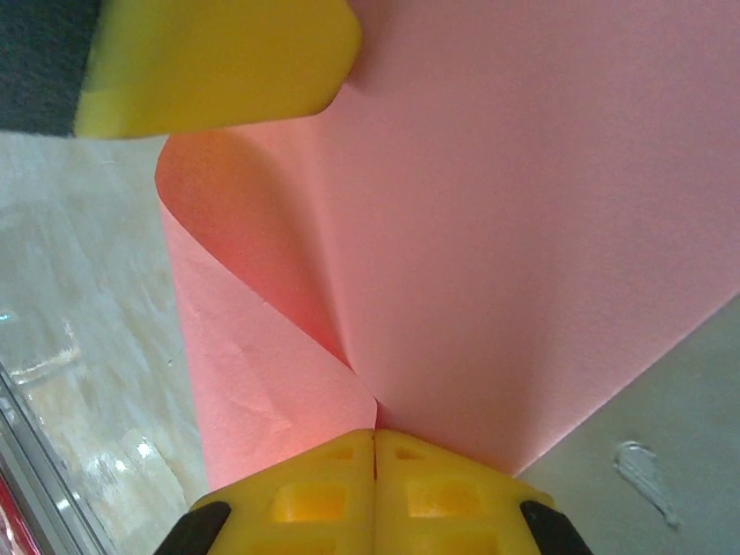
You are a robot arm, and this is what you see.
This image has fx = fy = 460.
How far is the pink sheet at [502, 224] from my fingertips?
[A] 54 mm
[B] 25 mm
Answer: [A]
